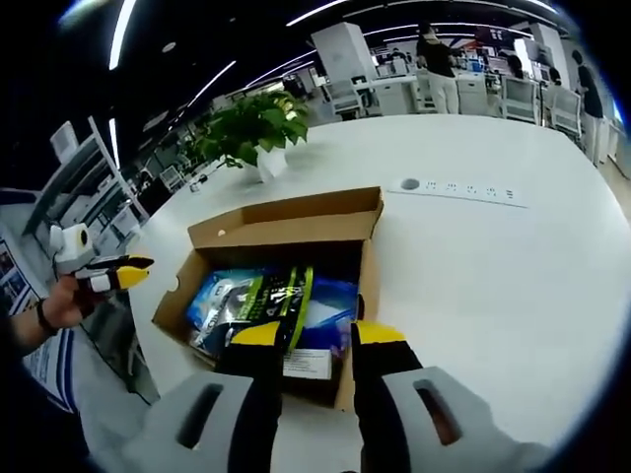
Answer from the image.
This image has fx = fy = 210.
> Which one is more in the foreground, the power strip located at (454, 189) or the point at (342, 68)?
the power strip located at (454, 189)
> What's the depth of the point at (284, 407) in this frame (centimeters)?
17.1 centimeters
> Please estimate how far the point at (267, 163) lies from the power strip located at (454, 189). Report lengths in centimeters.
52.6 centimeters
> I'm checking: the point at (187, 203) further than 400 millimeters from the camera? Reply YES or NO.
YES
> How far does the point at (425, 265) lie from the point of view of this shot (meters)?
0.247 meters
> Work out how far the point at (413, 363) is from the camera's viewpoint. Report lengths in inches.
2.5 inches
